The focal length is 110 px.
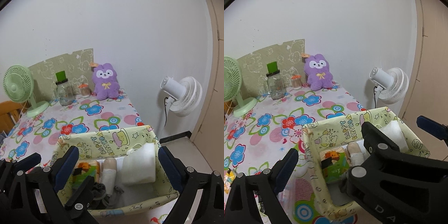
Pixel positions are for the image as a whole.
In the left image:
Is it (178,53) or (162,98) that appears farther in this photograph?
(162,98)

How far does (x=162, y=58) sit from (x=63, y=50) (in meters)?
0.65

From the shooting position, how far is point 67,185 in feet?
0.52

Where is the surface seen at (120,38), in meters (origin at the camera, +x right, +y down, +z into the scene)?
(0.045, -0.445, 0.532)

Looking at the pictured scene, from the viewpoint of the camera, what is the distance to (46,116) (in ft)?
1.59

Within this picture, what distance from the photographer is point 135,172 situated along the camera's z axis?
16.0 cm

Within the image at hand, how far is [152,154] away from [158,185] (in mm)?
68

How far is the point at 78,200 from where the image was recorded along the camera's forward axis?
0.212 feet

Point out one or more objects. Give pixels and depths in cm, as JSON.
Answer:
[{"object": "yellow box", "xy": [101, 144], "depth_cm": 21.7}]

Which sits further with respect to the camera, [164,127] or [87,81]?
[164,127]

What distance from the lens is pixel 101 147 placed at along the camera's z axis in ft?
0.72

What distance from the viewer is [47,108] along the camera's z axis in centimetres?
56.9

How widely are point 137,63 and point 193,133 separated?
1.09m

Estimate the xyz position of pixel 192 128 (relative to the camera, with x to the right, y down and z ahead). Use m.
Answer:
(1.014, 0.196, 1.045)

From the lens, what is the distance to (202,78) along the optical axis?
70.2 cm

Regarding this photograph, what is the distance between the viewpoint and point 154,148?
0.549 ft

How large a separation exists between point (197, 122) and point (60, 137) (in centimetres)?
132.9

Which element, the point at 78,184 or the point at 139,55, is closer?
the point at 78,184
